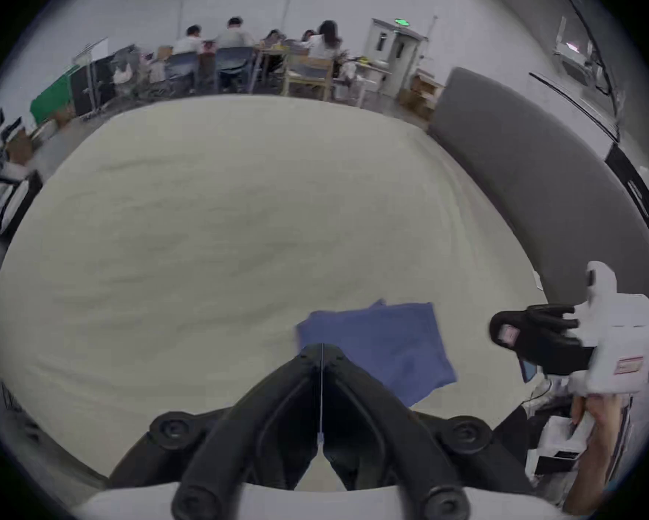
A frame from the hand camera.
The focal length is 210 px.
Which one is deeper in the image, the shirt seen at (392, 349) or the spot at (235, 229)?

the spot at (235, 229)

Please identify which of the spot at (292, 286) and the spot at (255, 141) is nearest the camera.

the spot at (292, 286)

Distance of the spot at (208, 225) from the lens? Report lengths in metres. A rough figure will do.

0.34 metres

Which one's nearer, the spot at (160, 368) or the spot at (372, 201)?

the spot at (160, 368)

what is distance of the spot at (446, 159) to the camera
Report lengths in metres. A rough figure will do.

0.83 metres

